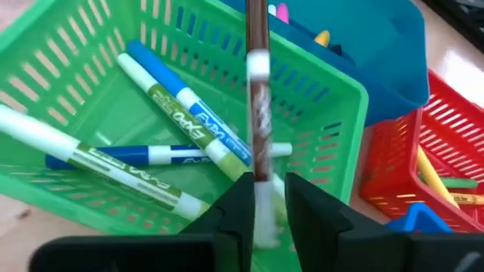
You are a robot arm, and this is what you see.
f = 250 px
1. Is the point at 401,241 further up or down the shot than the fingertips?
down
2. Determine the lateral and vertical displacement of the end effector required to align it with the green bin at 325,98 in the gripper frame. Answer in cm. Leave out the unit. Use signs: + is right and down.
[3.9, -2.8]
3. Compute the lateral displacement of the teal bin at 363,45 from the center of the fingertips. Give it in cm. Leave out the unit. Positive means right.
10.6
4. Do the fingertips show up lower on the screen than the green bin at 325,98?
yes
